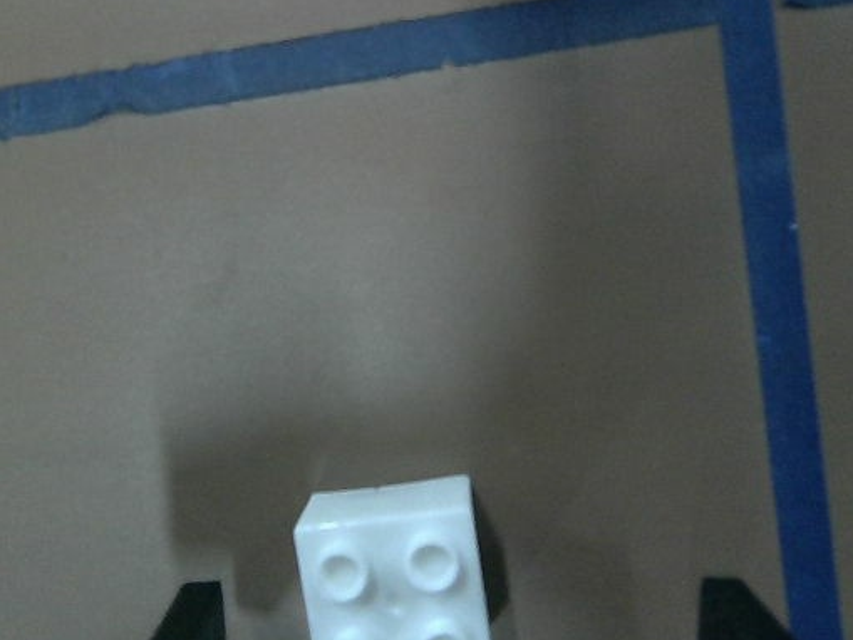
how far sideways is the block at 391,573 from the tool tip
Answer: 1.5 cm to the left, roughly.
